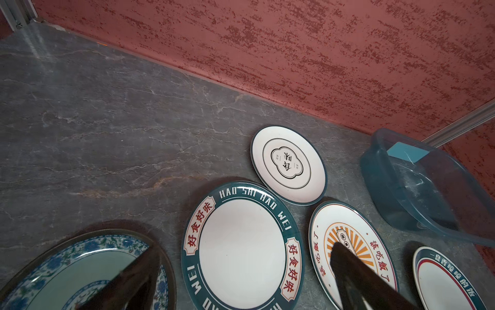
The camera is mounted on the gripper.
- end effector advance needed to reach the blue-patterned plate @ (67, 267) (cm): 5
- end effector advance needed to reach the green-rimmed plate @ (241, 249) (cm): 11
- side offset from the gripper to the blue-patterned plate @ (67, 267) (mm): left: 185
